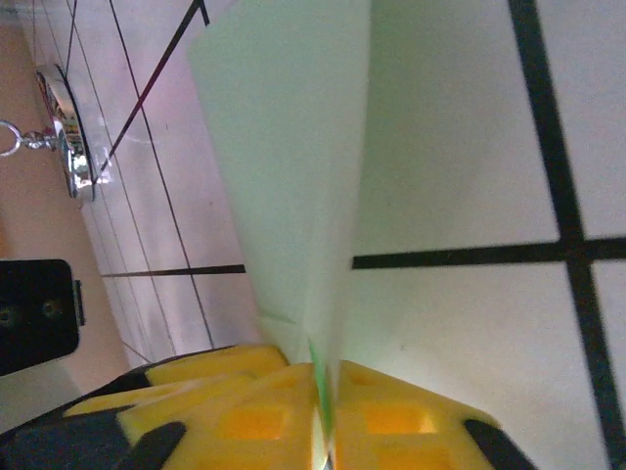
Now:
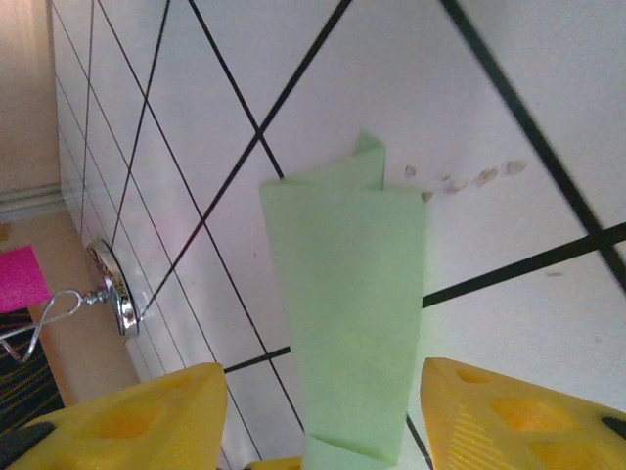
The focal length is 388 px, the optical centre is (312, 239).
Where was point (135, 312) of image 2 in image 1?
[91, 172]
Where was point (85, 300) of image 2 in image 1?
[26, 141]
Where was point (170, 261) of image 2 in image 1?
[136, 98]
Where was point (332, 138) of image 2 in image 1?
out of view
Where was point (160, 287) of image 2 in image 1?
[122, 139]
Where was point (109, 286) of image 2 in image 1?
[58, 130]
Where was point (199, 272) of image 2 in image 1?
[179, 114]
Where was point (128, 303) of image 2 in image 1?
[83, 157]
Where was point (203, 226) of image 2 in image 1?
[200, 21]
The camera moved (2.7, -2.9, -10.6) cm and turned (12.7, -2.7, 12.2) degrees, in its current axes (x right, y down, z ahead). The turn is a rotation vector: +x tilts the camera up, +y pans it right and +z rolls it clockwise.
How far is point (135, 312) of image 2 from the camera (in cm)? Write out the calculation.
In image 1: (91, 172)
Lens distortion: small
With the camera's turn undone = (91, 172) rotated by (-12.7, 2.7, -12.2) degrees = (115, 304)
Parallax in x = 115 - 135 = -20 px
Pixels from centre = 115 - 312 = -197 px
Depth = (focal length * move right - pixels from centre * move ahead) / parallax = (388 * 2.7 - (-197) * (-10.6)) / (-20) = (1047.6 - 2088.2) / (-20) = -1040.6 / (-20) = 52.0 cm
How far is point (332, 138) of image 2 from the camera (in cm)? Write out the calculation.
In image 1: out of view, so can't triangulate
Estimated depth ~ 14.9 cm
